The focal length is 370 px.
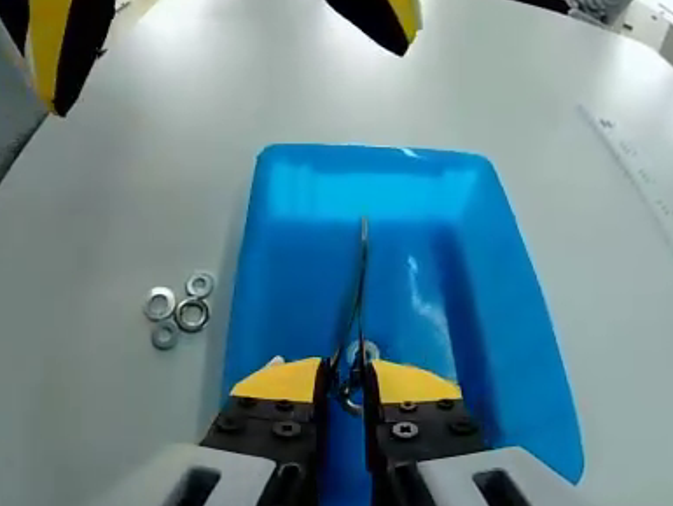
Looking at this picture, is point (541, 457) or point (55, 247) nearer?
point (541, 457)

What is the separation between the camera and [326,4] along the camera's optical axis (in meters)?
0.445

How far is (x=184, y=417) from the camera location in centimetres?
14.8

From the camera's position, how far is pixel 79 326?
0.539 feet

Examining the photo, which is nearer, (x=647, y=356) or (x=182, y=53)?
(x=647, y=356)

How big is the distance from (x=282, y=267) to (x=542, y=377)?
0.452 ft

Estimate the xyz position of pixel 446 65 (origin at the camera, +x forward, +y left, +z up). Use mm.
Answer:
(351, -120, 201)

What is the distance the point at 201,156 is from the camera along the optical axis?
243mm

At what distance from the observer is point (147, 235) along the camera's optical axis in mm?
203

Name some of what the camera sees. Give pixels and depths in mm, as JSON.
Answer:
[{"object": "tweezers", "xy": [360, 275], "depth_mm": 191}]

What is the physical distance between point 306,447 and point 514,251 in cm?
12.6

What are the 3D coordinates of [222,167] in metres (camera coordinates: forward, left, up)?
(0.239, 0.078, 0.057)

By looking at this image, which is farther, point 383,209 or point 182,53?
point 182,53

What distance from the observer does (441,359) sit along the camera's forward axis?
170 mm

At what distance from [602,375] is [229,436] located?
0.651ft

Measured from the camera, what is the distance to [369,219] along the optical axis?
21.1 cm

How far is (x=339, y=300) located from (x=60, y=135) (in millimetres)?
285

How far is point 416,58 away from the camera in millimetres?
355
